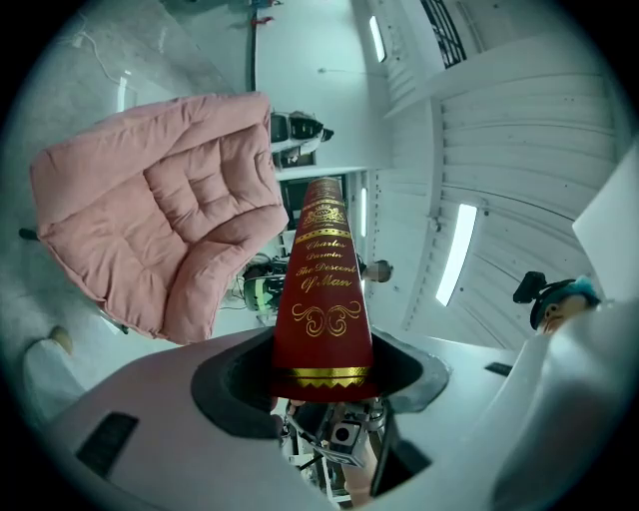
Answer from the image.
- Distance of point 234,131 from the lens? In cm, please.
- approx. 42.0 centimeters
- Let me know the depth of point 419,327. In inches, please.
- approx. 96.4 inches
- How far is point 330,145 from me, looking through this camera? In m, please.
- approx. 2.308 meters
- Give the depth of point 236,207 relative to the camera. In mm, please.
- approx. 604 millimeters
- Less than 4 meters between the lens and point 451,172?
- yes
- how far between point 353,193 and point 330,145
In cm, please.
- approx. 217.9 centimeters
